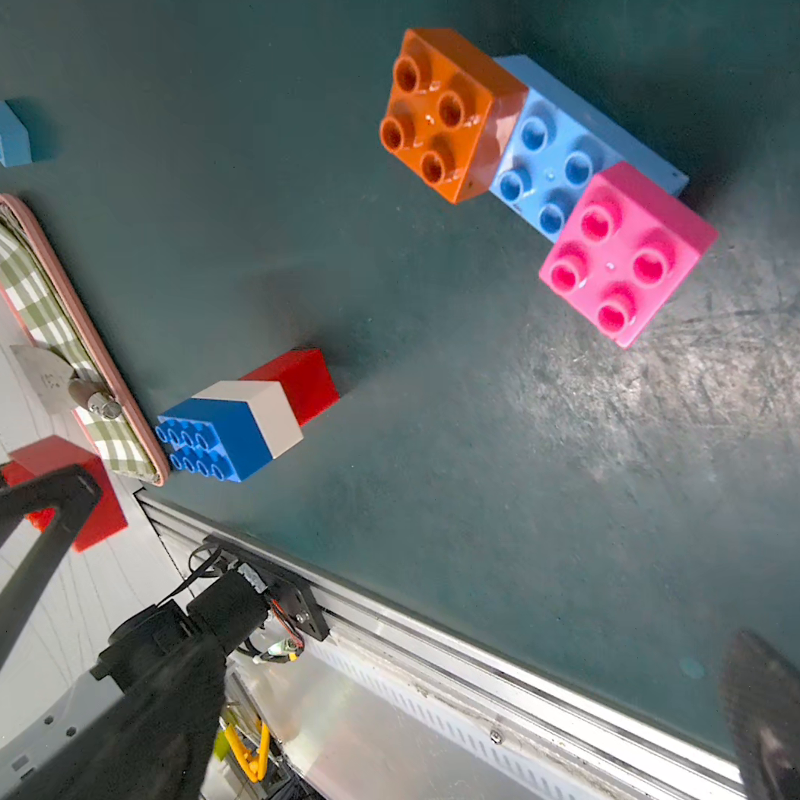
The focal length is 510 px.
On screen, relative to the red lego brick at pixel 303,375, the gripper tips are lower.
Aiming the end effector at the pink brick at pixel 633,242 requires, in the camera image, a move up.
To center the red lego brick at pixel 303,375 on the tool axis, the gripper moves 3.4 in to the left and 1.5 in down.
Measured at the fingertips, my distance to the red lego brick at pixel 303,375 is 8.6 in.
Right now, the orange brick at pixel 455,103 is 5.1 in from the gripper tips.
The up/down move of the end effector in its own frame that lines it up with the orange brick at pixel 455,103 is 3.5 in up.
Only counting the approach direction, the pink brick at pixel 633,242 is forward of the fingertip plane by 2.6 in.
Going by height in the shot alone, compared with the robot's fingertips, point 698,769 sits lower.
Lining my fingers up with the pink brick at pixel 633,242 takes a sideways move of 1.7 in to the right.
